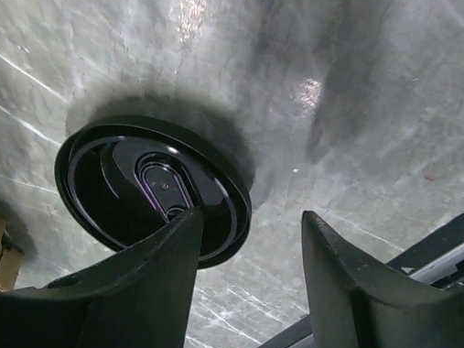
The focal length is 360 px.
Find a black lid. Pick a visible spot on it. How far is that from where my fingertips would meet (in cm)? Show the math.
Where the fingertips would meet: pixel (250, 215), depth ≈ 14.9 cm
Black lid: pixel (131, 170), depth ≈ 16.6 cm
Ahead = object depth - fingertip depth = 16.6 - 14.9 = 1.7 cm
Right of the fingertips ≈ -5.6 cm
Down from the fingertips ≈ -1.9 cm
Total distance = √(ahead² + right² + down²) = √(1.7² + (-5.6)² + (-1.9)²) = 6.2 cm
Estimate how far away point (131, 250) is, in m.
0.097
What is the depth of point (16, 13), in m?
0.131
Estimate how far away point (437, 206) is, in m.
0.171
